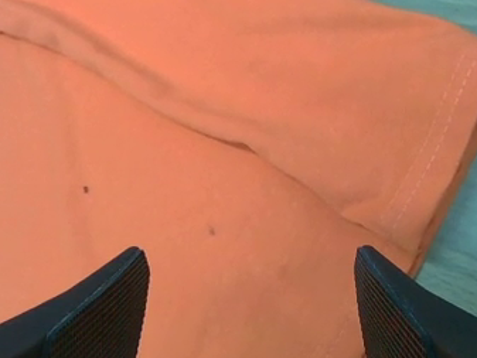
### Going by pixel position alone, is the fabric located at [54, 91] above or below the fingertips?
above

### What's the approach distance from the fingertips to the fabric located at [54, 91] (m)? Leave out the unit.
0.163

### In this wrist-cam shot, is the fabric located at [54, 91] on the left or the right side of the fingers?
left

